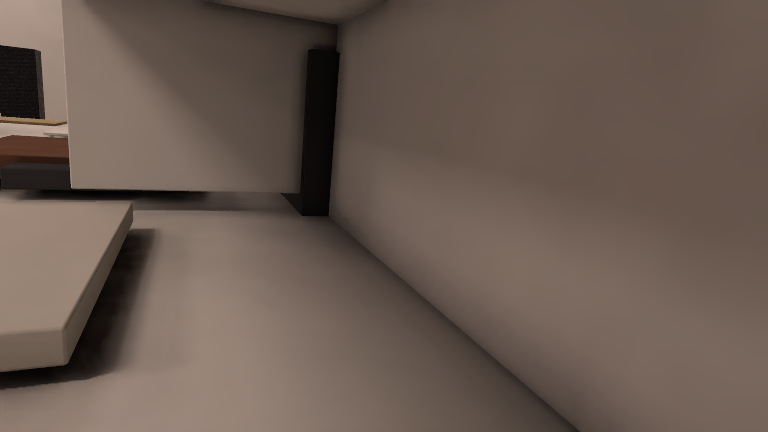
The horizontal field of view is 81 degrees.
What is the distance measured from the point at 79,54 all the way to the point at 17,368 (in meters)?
0.43

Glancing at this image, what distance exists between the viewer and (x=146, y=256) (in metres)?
0.43

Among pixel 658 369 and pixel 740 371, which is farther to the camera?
pixel 658 369

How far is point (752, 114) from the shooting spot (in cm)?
16.3

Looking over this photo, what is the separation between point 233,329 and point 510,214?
201 mm

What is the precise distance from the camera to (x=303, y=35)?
605 millimetres

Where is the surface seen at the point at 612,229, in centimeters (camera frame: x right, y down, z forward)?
(11.0, 0.7, 21.7)

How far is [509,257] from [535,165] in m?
0.06

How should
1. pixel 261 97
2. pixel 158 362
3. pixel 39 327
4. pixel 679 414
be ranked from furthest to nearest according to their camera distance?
pixel 261 97 > pixel 158 362 > pixel 39 327 > pixel 679 414

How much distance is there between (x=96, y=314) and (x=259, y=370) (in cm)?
13.6

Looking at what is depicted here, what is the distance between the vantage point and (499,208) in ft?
0.97

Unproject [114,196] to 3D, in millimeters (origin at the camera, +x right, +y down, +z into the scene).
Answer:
(-394, -29, 657)

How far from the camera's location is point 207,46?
564 mm

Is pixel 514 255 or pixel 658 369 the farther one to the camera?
pixel 514 255

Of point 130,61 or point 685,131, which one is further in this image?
point 130,61

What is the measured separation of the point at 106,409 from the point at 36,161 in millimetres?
561

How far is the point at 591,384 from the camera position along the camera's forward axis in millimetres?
228

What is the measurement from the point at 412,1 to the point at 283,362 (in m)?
0.33

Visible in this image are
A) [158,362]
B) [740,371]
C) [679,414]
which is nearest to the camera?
[740,371]

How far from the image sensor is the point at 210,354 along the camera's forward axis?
0.902 feet

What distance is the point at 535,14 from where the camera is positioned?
265 mm

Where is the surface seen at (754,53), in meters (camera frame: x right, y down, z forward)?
(0.134, -0.059, 0.162)

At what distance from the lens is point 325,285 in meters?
0.40
